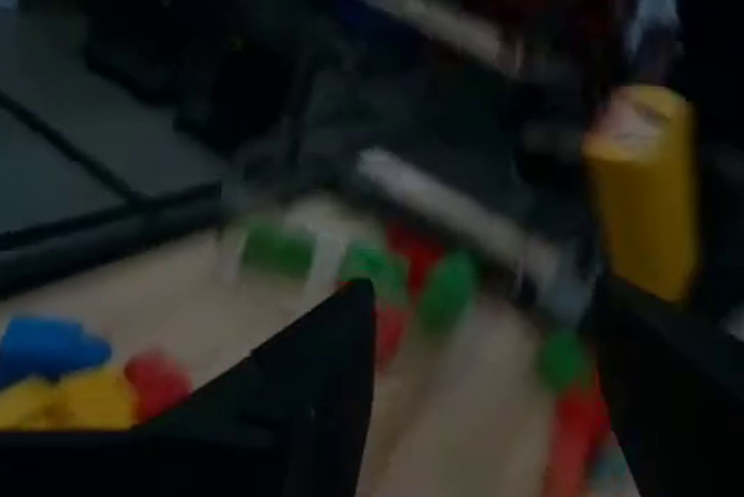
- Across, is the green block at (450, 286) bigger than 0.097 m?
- no
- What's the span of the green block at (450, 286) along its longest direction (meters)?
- 0.079 m
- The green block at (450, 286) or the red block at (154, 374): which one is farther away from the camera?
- the green block
